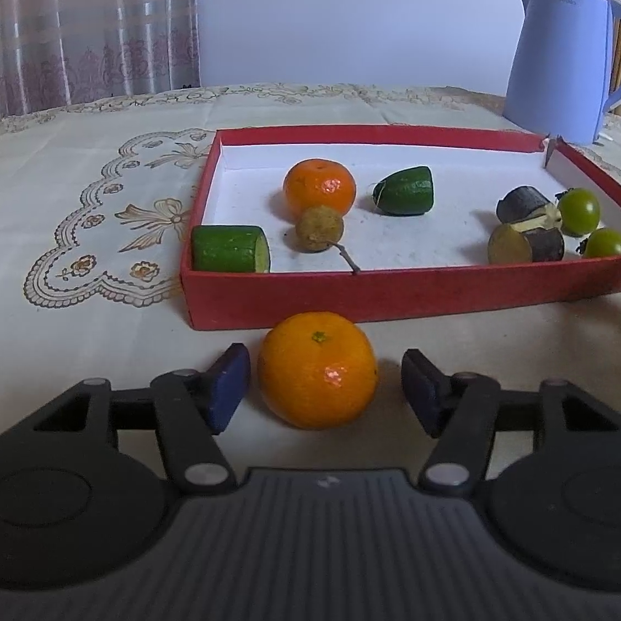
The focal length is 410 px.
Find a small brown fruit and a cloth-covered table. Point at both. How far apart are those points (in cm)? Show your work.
Small brown fruit: at (320, 229), depth ≈ 21.9 cm
Cloth-covered table: at (36, 217), depth ≈ 25.4 cm
Gap in the image plane ≈ 21.8 cm
Depth gap = 25.4 − 21.9 = 3.5 cm
Straight-line distance = √(gap in the image plane² + depth gap²) = √(21.8² + 3.5²) = 22.1 cm
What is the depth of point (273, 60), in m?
1.14
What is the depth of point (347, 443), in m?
0.14
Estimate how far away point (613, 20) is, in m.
0.39
